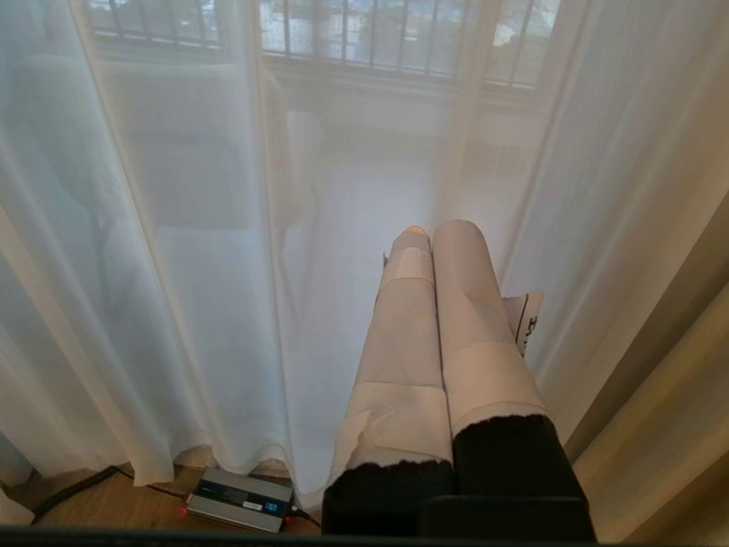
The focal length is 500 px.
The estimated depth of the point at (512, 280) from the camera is 637 mm.
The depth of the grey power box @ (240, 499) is 1114 mm.
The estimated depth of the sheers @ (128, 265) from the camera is 738 mm.
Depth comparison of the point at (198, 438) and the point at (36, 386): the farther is the point at (198, 438).
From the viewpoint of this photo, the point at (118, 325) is 825 mm away.
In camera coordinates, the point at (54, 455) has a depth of 1049 mm.
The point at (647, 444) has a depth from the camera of 608 mm.
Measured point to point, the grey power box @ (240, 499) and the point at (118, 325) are 526 mm apart.
